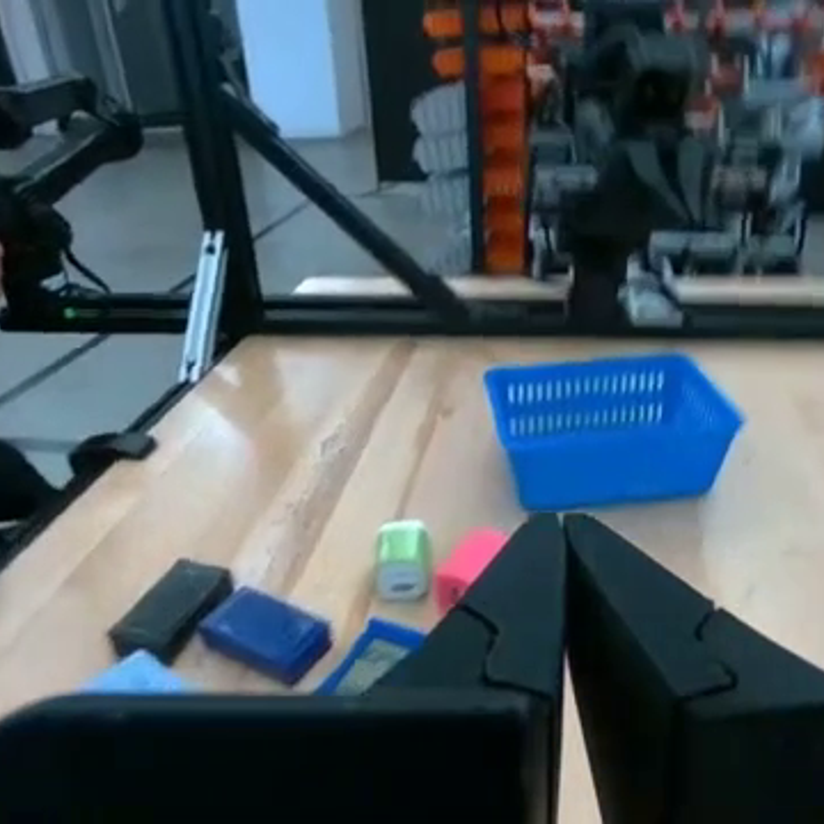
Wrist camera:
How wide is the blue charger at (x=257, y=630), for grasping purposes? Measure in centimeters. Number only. 3.5
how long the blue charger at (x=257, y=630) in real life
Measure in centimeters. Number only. 6.1
